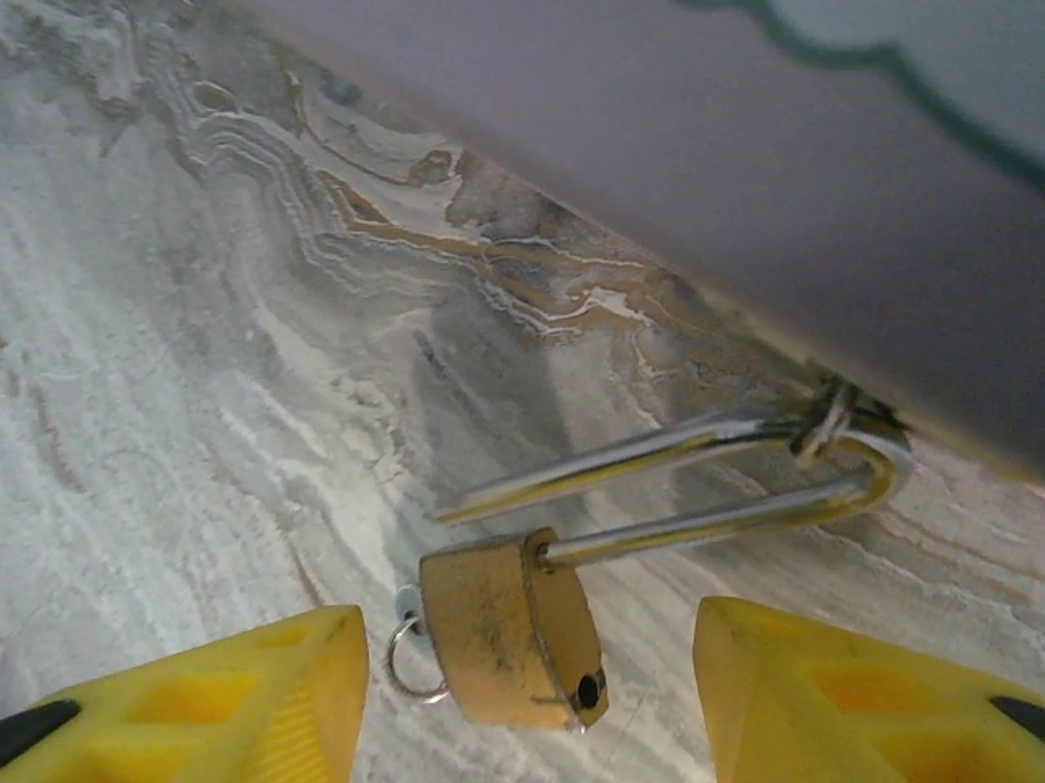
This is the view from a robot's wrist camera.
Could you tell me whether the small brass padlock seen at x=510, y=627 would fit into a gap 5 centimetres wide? Yes
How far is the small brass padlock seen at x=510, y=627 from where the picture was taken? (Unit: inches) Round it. 4 inches
